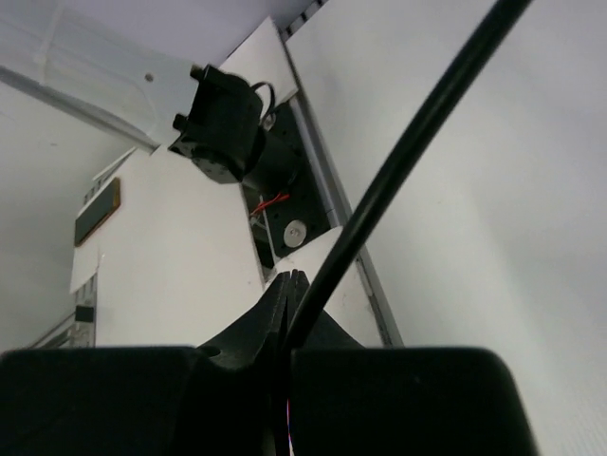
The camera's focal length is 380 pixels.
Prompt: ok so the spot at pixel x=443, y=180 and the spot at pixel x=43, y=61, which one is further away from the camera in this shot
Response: spot at pixel x=443, y=180

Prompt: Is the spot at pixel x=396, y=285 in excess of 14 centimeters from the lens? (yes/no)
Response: yes

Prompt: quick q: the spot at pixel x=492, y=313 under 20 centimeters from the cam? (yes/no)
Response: no

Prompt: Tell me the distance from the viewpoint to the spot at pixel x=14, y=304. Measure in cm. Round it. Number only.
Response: 111

